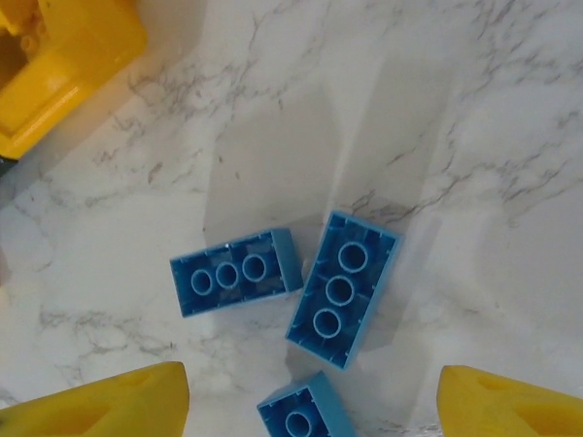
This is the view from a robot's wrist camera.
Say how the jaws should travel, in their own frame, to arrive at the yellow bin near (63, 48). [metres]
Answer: Go 0.132 meters to the left, 0.079 meters up and 0.150 meters forward.
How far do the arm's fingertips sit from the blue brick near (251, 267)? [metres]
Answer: About 0.100 meters straight-line.
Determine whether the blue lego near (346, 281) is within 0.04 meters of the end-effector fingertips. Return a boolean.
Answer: false
